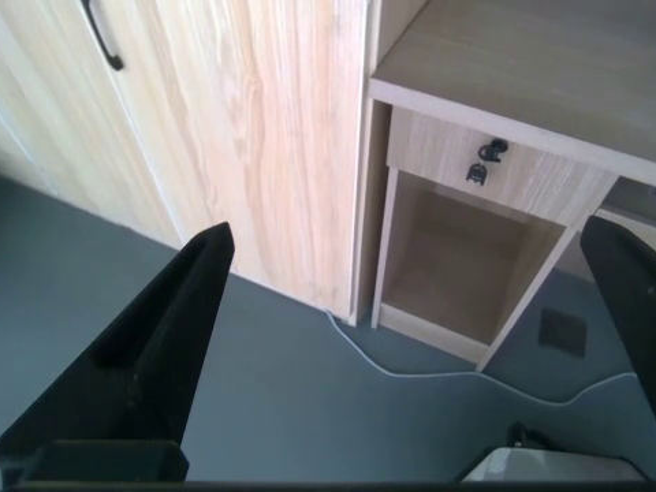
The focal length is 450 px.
Would you say the point at (66, 129) sits under 600 millimeters away from the camera? no
Would you say the point at (563, 424) sits under 570 millimeters away from the camera? no
Would you say the point at (56, 205) sits under 3000 millimeters away from the camera? yes
